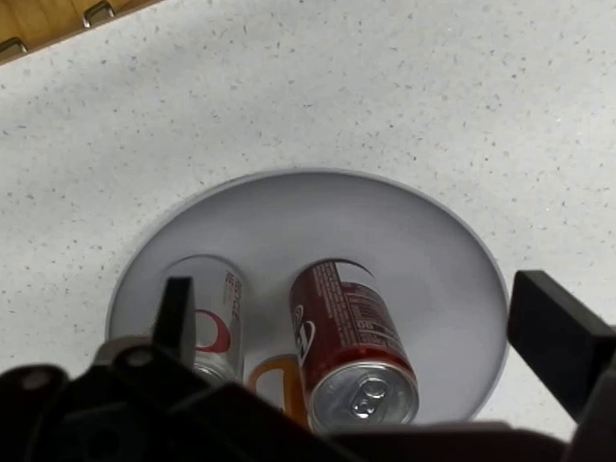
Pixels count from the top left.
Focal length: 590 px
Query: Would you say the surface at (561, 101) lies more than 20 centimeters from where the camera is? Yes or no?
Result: yes
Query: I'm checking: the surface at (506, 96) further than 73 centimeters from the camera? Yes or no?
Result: no
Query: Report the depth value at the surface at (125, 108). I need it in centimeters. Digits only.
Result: 32.0
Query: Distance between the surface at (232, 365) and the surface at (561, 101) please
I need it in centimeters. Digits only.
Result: 23.2
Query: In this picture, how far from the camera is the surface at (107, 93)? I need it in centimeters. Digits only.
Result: 31.5
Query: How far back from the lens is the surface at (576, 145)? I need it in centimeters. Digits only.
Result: 35.7
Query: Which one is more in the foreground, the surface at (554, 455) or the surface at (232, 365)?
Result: surface at (554, 455)
